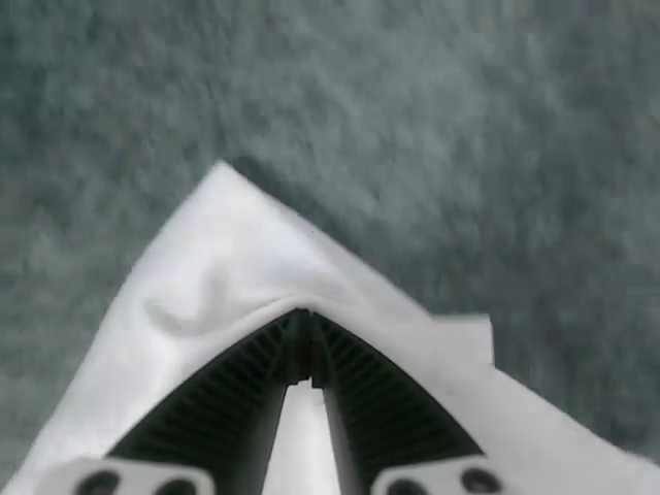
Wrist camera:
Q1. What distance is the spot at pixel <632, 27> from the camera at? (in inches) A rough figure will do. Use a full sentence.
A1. The distance from the camera to the spot at pixel <632, 27> is 5in.

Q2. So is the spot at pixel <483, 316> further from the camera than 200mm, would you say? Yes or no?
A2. no

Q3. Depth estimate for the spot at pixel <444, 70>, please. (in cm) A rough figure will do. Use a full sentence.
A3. The spot at pixel <444, 70> sits 12cm from the camera.

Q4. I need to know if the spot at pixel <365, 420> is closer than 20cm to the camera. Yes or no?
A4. yes

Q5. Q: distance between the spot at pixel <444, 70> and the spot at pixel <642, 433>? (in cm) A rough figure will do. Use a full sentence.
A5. Going straight from the spot at pixel <444, 70> to the spot at pixel <642, 433> covers 13cm.

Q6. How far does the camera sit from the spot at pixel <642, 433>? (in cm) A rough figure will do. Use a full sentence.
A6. The spot at pixel <642, 433> appears at a camera distance of 15cm.

